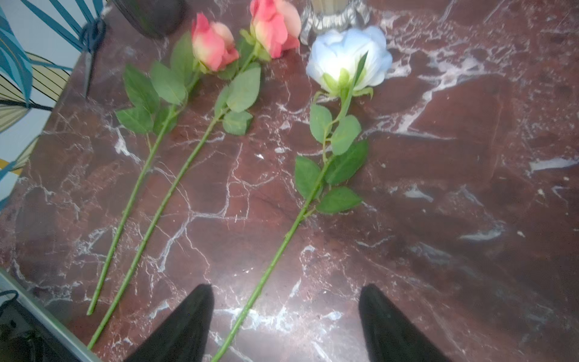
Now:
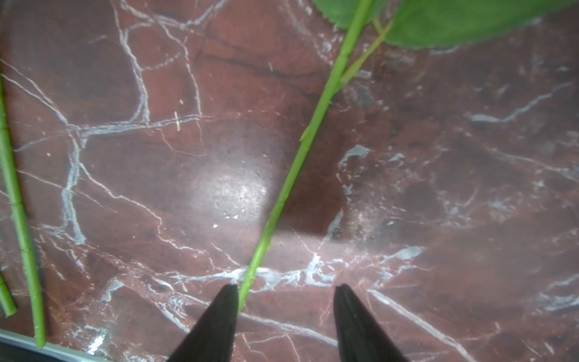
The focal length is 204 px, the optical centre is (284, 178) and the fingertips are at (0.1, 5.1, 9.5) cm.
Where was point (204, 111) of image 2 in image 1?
[248, 216]
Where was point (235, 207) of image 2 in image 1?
[248, 266]
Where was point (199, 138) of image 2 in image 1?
[242, 227]
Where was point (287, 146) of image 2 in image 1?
[279, 239]
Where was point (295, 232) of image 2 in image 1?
[275, 288]
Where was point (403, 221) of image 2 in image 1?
[331, 292]
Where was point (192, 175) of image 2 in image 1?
[233, 244]
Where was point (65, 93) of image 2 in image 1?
[195, 198]
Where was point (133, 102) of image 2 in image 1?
[221, 207]
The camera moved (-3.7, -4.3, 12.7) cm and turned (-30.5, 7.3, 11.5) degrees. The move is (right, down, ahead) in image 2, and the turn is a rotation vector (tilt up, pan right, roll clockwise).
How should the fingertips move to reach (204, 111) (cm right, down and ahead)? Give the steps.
Match in image 1: (248, 216)
Lens distortion: small, but non-square pixels can throw off triangulation
Estimated depth ≈ 10.7 cm
Right of the camera ≈ -4.2 cm
Down from the camera ≈ -3.3 cm
From the fingertips = (right, down, depth) - fingertips = (-4.2, -3.3, 10.7) - (0.1, 5.1, 9.5) = (-4.3, -8.4, 1.2) cm
Would the fingertips close on that exact spot? no
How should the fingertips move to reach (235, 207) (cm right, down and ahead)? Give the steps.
Match in image 1: (248, 266)
Lens distortion: small, but non-square pixels can throw off triangulation
Estimated depth ≈ 12.2 cm
Right of the camera ≈ -3.0 cm
Down from the camera ≈ 1.6 cm
From the fingertips = (right, down, depth) - fingertips = (-3.0, 1.6, 12.2) - (0.1, 5.1, 9.5) = (-3.1, -3.5, 2.7) cm
Would the fingertips close on that exact spot? no
